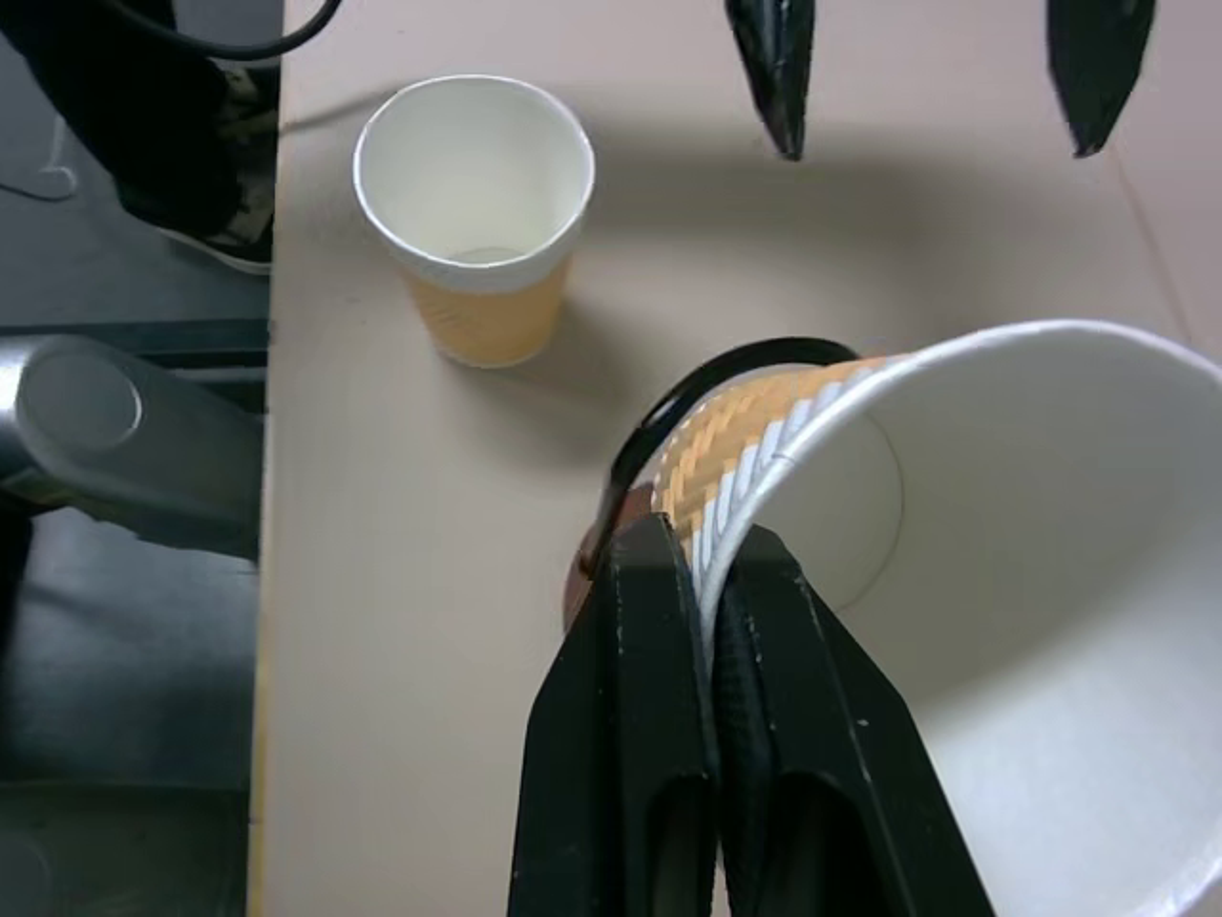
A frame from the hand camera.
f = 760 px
I'd like the distance from the camera to the top cup. A rough figure will do.
=> 263 mm
Exceeds 150 mm in width: the top cup?
=> No
